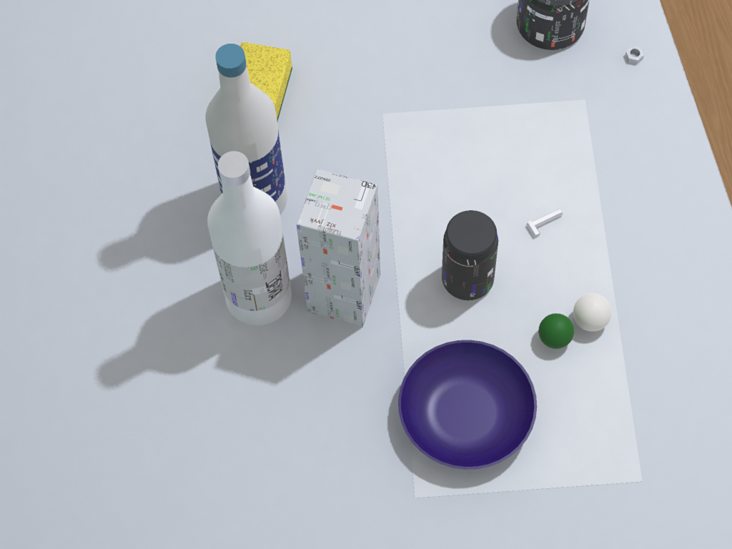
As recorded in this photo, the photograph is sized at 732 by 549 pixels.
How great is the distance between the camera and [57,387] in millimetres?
1801

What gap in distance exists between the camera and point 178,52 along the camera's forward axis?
199.2 cm

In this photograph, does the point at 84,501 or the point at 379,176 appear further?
the point at 379,176

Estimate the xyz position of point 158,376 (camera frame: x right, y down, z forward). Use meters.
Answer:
(-0.233, 0.114, 1.804)

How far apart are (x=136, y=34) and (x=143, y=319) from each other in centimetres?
39.0

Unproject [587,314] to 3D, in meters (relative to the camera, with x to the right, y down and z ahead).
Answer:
(0.246, 0.045, 1.783)

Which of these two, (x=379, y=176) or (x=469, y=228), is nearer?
(x=469, y=228)

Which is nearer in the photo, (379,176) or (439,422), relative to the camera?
(439,422)

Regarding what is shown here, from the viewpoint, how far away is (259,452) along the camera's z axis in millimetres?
1762

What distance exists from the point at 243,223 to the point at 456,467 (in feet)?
1.145

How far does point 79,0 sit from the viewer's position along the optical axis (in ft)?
6.660

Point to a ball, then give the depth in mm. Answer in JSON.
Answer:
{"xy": [556, 331], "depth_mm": 1775}

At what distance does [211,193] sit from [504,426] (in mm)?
447

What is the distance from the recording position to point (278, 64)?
6.344 feet

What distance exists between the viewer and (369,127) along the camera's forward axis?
1939 millimetres

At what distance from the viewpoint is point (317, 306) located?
71.30 inches

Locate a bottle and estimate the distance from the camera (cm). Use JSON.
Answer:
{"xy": [249, 246], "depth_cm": 165.7}

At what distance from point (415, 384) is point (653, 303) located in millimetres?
291

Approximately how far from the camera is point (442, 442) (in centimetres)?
175.5
